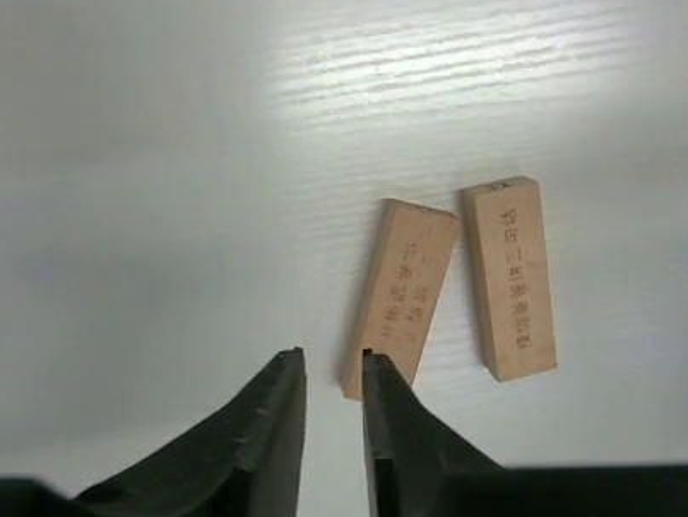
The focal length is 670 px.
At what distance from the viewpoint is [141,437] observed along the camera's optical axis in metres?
0.25

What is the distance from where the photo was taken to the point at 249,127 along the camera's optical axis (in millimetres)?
228

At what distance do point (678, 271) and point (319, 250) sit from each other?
0.15m

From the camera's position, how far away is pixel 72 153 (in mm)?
222

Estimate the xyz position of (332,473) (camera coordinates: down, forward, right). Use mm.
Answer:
(87, 269, -4)

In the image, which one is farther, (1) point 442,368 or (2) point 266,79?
(1) point 442,368

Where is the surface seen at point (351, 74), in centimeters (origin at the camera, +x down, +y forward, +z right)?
(-6.2, 22.9, 0.3)

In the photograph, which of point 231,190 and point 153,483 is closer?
point 153,483

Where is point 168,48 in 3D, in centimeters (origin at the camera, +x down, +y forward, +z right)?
(-6.7, 21.8, -5.6)

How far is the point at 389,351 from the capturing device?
24.4cm

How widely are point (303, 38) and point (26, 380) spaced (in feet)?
0.51

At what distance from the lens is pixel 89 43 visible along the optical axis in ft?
0.70

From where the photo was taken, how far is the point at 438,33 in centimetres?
22.9

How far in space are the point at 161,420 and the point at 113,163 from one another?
9.6 cm

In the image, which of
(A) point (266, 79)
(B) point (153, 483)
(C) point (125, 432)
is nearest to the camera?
(B) point (153, 483)

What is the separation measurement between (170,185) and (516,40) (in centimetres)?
12.9

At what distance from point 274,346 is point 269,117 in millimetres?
83

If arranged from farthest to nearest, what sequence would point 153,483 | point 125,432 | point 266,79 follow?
point 125,432 > point 266,79 > point 153,483

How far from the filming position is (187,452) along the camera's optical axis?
0.288 feet

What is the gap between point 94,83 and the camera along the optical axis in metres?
0.22

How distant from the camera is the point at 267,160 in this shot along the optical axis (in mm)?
232

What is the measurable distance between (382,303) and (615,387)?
114mm
